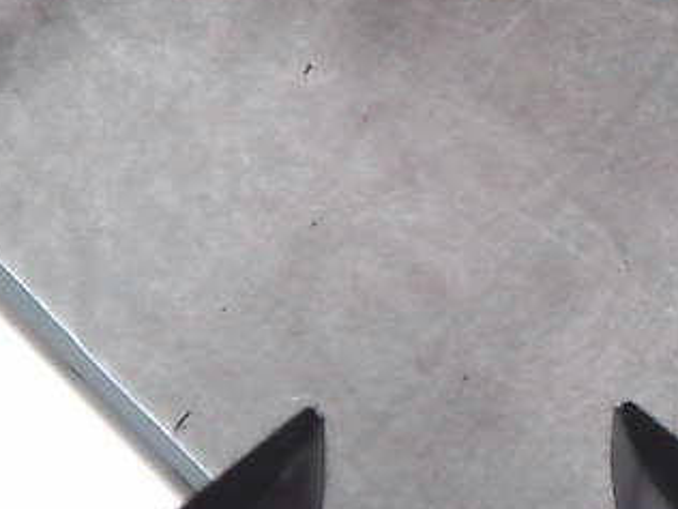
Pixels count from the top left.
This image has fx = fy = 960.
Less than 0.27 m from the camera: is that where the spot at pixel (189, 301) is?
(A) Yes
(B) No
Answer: B
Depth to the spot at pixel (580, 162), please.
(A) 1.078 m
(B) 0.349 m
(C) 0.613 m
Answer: B
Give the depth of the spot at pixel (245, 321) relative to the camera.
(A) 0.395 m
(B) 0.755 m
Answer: A
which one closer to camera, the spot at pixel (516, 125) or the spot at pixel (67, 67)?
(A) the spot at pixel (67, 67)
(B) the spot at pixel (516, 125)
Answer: B
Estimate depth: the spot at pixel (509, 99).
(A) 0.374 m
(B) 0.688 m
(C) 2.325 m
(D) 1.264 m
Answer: A
